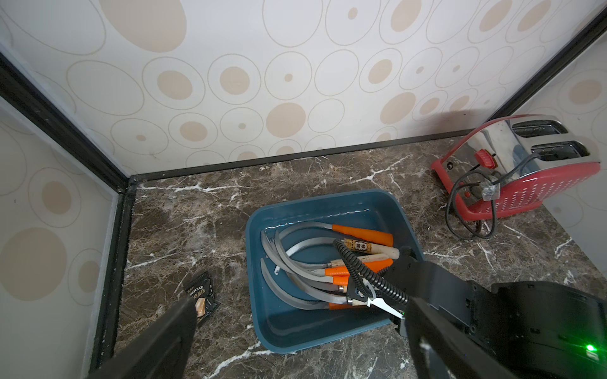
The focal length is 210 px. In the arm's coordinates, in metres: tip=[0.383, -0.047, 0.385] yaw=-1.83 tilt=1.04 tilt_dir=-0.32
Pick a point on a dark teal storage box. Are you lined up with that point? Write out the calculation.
Dark teal storage box: pixel (296, 321)
Spot straight below the gripper: (282, 327)
Error right in the image ~ 0.026 m
Error up in the image ~ 0.010 m
Image right, in the arm's axes = (cos(yaw), sin(yaw)) = (cos(-1.83), sin(-1.83)) = (-0.256, -0.967)
Image up, in the arm's axes = (-sin(yaw), cos(yaw)) = (0.967, -0.256)
Move = error right * image right + error up * image up = 0.026 * (-0.256, -0.967) + 0.010 * (0.967, -0.256) = (0.003, -0.028) m
New position = tip + move = (0.383, -0.047) + (0.003, -0.028) = (0.386, -0.075) m
Distance to move = sqrt(0.003**2 + (-0.028)**2) = 0.028 m
Lined up (within 0.02 m)? 0.028 >= 0.02, so no
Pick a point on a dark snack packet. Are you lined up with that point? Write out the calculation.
Dark snack packet: pixel (201, 296)
Spot straight below the gripper: (282, 327)
Error right in the image ~ -0.157 m
Error up in the image ~ 0.048 m
Image right, in the arm's axes = (cos(yaw), sin(yaw)) = (cos(-1.83), sin(-1.83)) = (-0.256, -0.967)
Image up, in the arm's axes = (-sin(yaw), cos(yaw)) = (0.967, -0.256)
Move = error right * image right + error up * image up = -0.157 * (-0.256, -0.967) + 0.048 * (0.967, -0.256) = (0.087, 0.140) m
New position = tip + move = (0.383, -0.047) + (0.087, 0.140) = (0.470, 0.093) m
Distance to move = sqrt(0.087**2 + 0.140**2) = 0.165 m
Lined up (within 0.02 m)? 0.165 >= 0.02, so no
